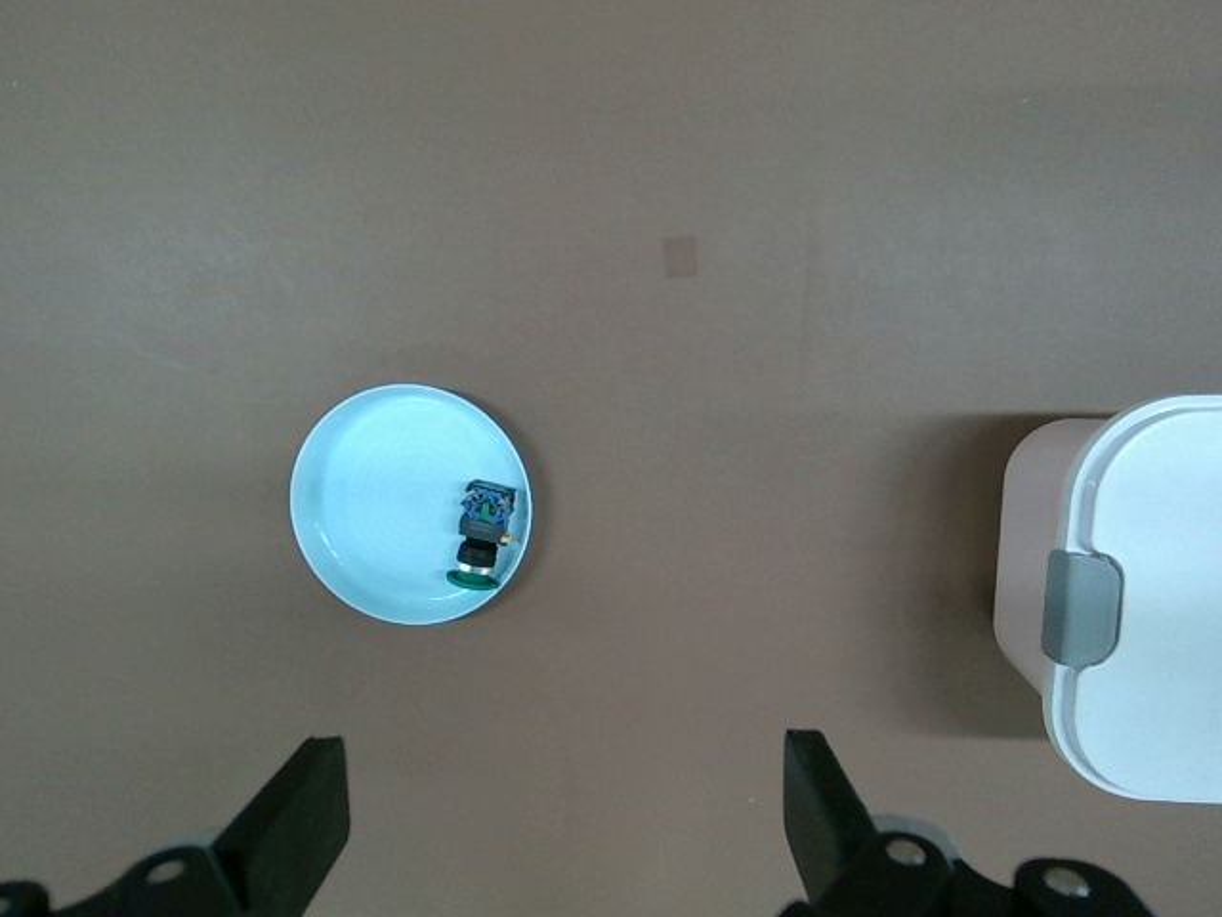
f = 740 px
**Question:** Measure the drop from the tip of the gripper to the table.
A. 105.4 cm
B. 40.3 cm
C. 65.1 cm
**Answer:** B

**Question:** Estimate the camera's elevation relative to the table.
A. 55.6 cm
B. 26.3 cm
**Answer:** A

